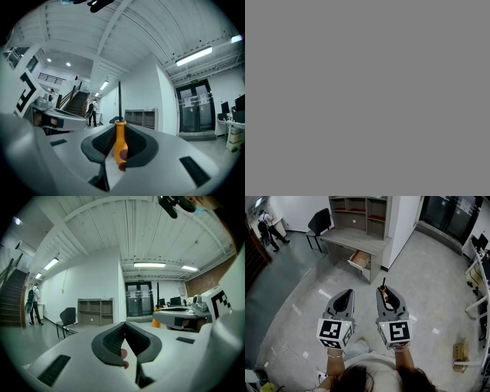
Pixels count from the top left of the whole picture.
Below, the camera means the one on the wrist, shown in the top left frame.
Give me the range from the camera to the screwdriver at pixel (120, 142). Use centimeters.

9.6

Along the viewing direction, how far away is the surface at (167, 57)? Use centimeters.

131.6

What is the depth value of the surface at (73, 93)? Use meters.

3.876

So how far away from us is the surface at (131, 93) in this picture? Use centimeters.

170.3

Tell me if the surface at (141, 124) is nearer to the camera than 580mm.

Nope.

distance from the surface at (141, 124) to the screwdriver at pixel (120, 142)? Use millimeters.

1242

